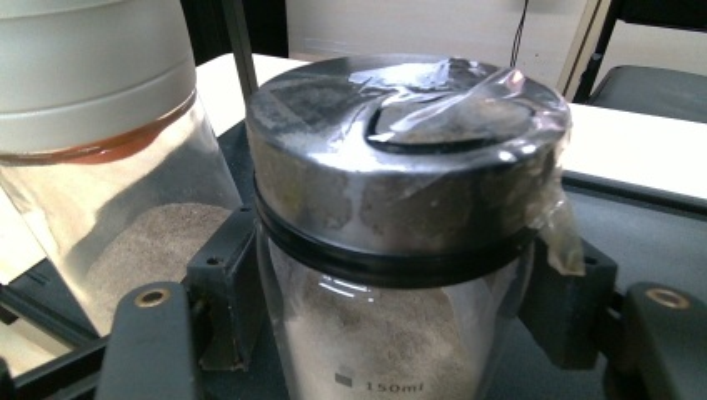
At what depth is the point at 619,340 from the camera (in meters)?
0.067

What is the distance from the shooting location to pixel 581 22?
1242 millimetres

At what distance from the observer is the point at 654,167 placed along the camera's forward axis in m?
0.326

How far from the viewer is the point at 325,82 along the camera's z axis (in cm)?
7.9

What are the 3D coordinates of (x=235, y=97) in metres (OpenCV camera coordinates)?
(-0.151, -0.133, 0.468)

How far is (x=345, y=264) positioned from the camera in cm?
6.1

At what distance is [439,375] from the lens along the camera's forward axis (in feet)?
0.241

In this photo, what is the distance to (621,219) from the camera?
24.9cm

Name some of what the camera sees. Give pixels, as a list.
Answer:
- glass jar [392, 350]

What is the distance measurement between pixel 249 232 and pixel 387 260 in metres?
0.039

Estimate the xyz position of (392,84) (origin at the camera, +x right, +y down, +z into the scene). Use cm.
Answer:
(0.8, -2.5, 7.7)

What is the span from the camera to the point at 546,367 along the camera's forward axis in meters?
0.182

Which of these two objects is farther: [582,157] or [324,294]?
[582,157]

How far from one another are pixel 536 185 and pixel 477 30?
1.607 metres

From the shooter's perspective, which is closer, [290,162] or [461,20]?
[290,162]

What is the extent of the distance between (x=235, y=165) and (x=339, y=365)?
0.899ft

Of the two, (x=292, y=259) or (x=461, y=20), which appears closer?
(x=292, y=259)

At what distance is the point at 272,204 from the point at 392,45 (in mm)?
1699
